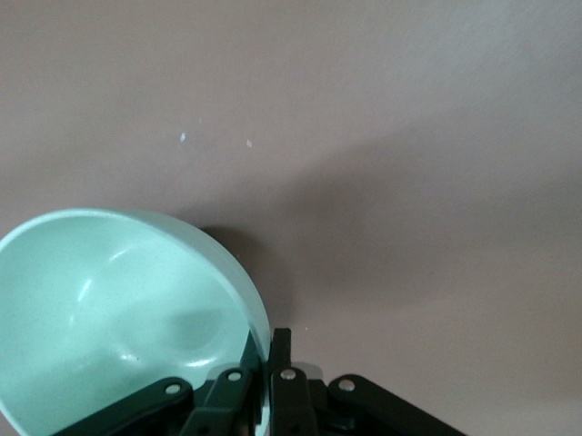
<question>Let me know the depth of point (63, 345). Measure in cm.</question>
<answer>16.9</answer>
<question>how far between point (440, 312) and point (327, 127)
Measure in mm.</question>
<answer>174</answer>
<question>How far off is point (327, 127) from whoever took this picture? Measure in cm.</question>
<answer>26.7</answer>
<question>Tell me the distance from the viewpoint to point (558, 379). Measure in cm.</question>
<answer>27.9</answer>
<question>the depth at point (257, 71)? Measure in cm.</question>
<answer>26.6</answer>
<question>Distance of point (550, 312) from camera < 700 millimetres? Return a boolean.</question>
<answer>true</answer>
